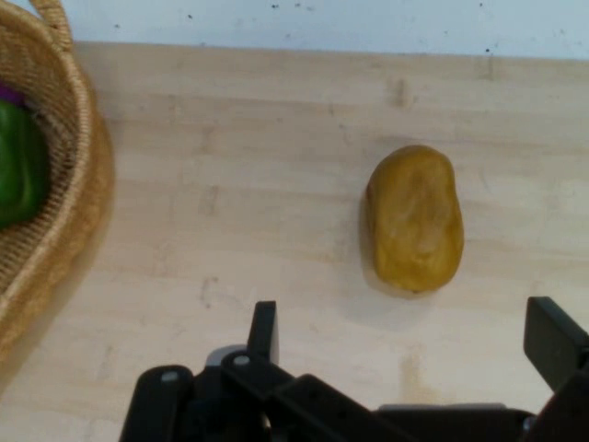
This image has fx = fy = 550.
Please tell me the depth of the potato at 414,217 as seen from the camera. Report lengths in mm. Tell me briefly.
About 338 millimeters from the camera.
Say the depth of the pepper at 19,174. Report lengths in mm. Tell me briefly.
389 millimeters from the camera.
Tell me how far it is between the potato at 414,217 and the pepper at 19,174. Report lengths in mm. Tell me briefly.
approx 269 millimeters
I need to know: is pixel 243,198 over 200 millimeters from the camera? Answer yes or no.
yes
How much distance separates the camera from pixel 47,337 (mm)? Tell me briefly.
It's roughly 397 millimeters from the lens.
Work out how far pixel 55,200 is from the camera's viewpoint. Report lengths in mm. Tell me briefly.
Its depth is about 423 millimeters.
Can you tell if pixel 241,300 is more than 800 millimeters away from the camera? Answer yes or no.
no
